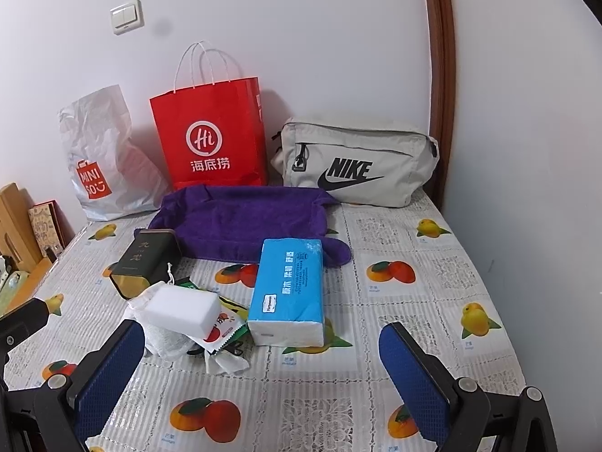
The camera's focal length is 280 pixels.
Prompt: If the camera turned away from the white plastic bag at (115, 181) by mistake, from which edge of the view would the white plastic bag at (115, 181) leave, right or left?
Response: left

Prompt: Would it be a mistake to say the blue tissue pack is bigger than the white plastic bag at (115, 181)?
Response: yes

